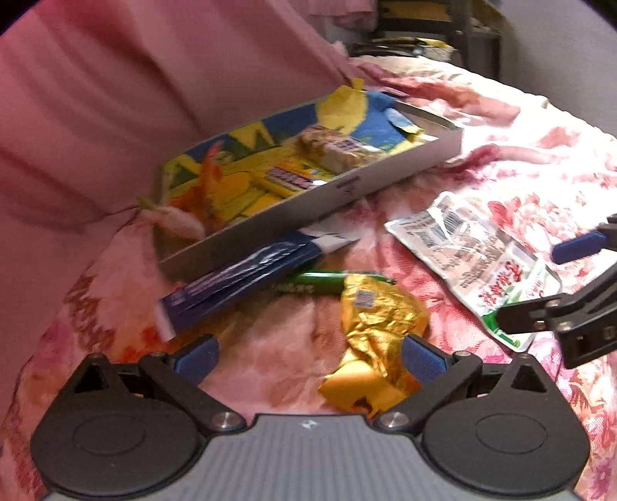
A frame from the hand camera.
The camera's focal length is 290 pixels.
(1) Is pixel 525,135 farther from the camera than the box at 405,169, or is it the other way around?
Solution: Pixel 525,135 sits farther back.
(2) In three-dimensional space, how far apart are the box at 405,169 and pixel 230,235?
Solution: I'd say 18.6 cm.
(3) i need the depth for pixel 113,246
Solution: The depth is 30.1 cm.
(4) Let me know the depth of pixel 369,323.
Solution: Close to 18.1 cm.
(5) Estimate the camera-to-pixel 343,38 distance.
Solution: That's 67.8 cm.
